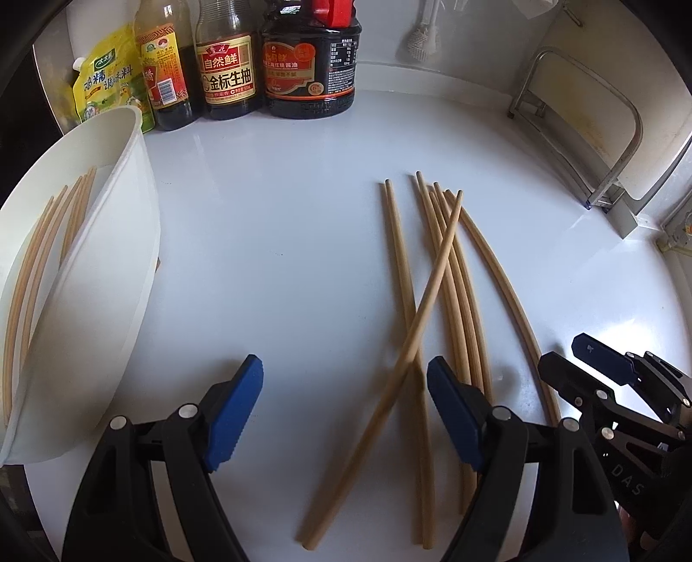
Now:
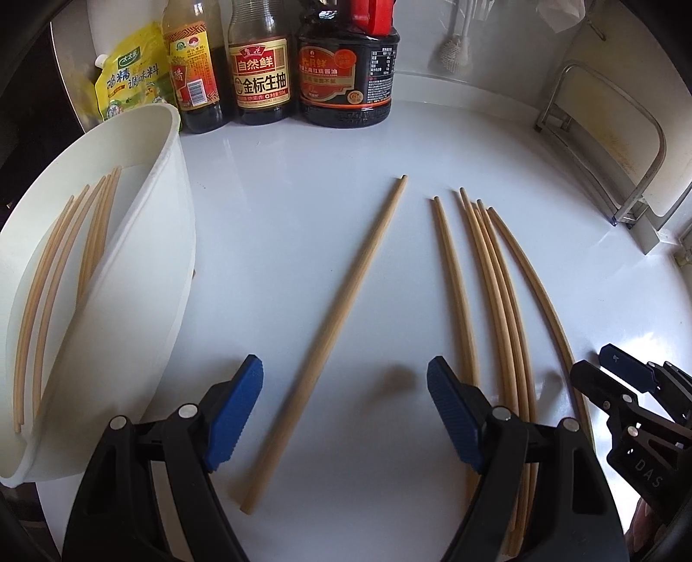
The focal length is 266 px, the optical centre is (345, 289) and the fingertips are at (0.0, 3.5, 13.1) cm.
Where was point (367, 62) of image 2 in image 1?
[327, 53]
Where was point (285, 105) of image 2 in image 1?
[251, 99]
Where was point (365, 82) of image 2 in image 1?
[325, 73]
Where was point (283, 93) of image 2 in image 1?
[247, 88]
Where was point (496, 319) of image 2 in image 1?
[449, 309]
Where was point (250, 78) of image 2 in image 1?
[216, 75]
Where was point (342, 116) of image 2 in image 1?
[305, 107]
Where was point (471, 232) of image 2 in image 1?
[425, 216]
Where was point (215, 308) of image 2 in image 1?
[179, 299]
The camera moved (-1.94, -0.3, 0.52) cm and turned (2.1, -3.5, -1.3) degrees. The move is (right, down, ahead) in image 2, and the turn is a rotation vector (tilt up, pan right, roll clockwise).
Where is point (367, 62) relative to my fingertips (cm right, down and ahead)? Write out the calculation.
Match in image 1: (327, 53)
Lens distortion: too large to triangulate
Depth: about 16.7 cm
Right of the camera: about 1.9 cm
Down from the camera: about -19.9 cm
From the fingertips = (right, down, depth) - fingertips = (1.9, -19.9, 16.7) - (0.0, 3.5, 13.1) = (1.9, -23.4, 3.6) cm
Would the fingertips close on that exact spot? no
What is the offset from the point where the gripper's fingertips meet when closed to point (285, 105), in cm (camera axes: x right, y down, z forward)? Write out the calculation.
Match in image 1: (251, 99)
Lens distortion: too large to triangulate
Depth: about 22.7 cm
Right of the camera: about -6.4 cm
Down from the camera: about -19.6 cm
From the fingertips = (right, down, depth) - fingertips = (-6.4, -19.6, 22.7) - (0.0, 3.5, 13.1) = (-6.4, -23.1, 9.6) cm
Would the fingertips close on that exact spot? no
